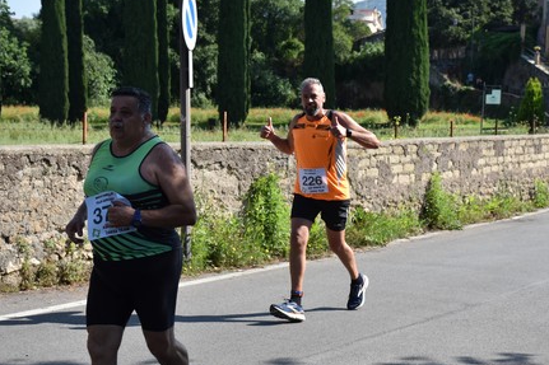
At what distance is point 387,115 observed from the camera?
134 ft

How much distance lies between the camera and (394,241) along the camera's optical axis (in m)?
11.1

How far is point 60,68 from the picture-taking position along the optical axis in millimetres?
37198

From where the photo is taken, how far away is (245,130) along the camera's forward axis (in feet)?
122

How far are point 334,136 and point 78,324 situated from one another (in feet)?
7.96

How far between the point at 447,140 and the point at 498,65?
61.7 meters

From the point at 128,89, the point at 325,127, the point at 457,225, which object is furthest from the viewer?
the point at 457,225

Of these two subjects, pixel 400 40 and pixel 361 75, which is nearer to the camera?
pixel 400 40

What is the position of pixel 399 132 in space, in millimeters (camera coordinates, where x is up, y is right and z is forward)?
(2105, 5289, 36449)

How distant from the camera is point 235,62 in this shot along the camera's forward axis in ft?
130

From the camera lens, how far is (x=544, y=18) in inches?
3013

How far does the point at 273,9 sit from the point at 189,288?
5977 cm

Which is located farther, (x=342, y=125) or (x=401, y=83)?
(x=401, y=83)

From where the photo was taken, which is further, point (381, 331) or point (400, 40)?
point (400, 40)

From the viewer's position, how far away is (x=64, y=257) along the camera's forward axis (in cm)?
790

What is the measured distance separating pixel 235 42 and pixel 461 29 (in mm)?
40506

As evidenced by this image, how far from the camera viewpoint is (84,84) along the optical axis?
39.8 metres

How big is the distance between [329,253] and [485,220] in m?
4.53

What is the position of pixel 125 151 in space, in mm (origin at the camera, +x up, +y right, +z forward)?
(148, -721, 4206)

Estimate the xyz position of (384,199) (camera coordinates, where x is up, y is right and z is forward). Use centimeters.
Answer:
(-22, 147, 1152)

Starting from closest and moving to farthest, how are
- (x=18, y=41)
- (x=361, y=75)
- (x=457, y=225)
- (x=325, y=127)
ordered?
(x=325, y=127) < (x=457, y=225) < (x=18, y=41) < (x=361, y=75)

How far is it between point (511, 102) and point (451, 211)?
2209 inches

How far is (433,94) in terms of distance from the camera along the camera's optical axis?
222 feet
